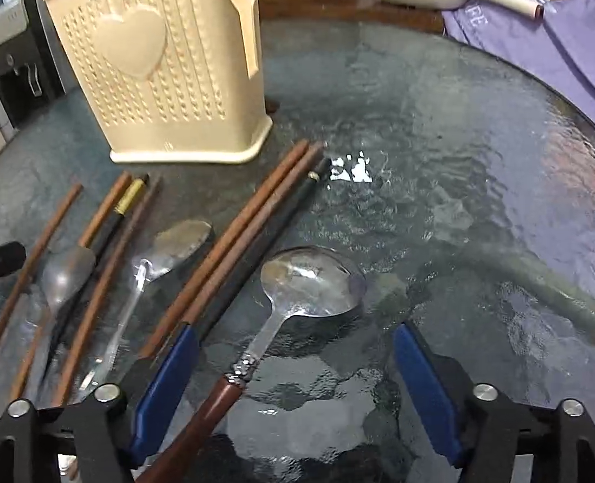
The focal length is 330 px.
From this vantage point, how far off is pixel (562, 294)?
14.2 cm
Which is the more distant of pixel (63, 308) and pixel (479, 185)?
Pixel (479, 185)
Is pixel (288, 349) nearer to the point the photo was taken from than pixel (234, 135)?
Yes
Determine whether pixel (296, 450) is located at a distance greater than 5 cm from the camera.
Yes
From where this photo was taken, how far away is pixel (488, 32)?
53.5 cm
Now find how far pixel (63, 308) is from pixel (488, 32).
83.3 cm
